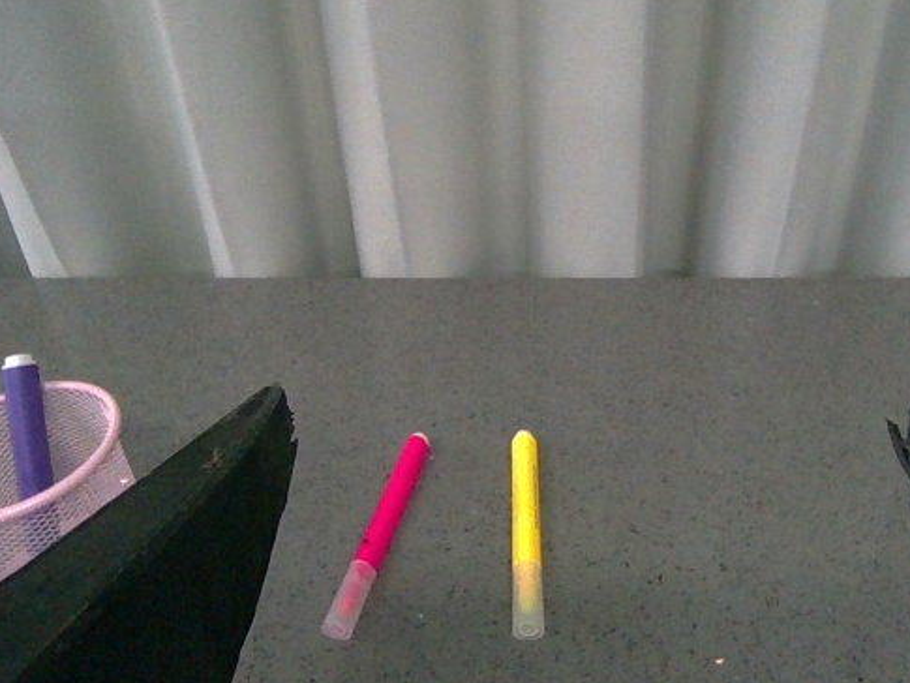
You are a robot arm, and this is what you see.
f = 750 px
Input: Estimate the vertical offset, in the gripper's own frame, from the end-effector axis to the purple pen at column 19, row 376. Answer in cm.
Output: Down 15.0cm
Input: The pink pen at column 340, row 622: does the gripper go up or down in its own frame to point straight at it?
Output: Down
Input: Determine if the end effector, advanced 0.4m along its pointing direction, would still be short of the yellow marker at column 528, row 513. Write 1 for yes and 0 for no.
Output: 0
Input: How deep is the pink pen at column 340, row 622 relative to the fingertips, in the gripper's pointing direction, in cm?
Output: 14.5cm
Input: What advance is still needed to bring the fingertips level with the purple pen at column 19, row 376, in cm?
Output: 18.4cm
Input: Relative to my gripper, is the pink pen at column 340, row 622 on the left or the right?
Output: Left
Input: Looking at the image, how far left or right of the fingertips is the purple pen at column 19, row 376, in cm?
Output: Left 23.8cm
